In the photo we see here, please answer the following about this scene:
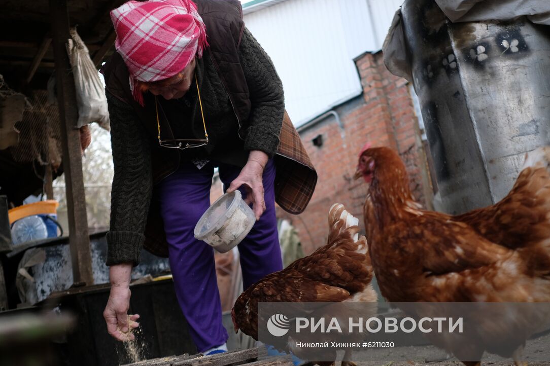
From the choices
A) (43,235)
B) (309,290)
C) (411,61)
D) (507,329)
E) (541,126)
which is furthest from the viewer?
(43,235)

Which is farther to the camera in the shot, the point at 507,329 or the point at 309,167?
the point at 309,167

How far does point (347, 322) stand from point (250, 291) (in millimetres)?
488

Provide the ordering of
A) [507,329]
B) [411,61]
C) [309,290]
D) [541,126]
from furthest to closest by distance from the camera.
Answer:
[411,61] > [541,126] > [309,290] > [507,329]

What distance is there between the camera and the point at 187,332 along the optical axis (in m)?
3.77

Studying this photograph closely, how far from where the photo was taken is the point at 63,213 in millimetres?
13747

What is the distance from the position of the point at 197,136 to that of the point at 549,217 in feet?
4.93

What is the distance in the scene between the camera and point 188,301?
250 centimetres

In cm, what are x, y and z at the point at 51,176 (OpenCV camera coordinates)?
(-298, -8, 694)

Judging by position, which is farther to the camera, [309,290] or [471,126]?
[471,126]

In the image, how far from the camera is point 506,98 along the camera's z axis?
3.72 metres

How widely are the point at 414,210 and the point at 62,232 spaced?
509cm

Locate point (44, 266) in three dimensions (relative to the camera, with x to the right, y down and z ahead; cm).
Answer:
(-206, 75, 467)

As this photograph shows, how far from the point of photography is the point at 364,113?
9.40 meters

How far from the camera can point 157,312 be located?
3632mm

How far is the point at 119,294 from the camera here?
2249 mm

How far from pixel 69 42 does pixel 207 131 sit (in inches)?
87.0

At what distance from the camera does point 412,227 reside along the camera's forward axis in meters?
2.00

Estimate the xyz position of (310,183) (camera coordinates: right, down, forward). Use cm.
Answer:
(19, 0, 288)

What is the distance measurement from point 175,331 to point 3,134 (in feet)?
7.54

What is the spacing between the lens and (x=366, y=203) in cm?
223

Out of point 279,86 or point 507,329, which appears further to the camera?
point 279,86

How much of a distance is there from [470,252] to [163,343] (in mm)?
2440
